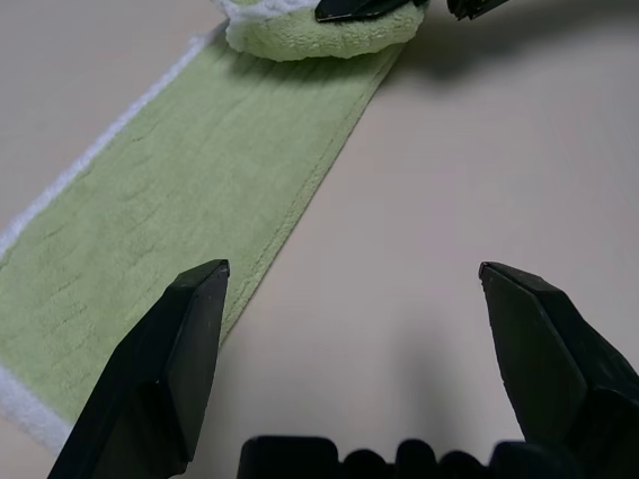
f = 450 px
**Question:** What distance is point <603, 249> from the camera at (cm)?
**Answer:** Roughly 19.4 cm.

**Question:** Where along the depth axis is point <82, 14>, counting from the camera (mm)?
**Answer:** Maybe 355 mm.

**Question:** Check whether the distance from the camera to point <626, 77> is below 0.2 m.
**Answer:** no

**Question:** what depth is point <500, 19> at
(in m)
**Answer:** About 0.300 m.

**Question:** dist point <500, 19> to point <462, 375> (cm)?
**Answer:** About 25.0 cm.

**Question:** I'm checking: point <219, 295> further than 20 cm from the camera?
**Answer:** no

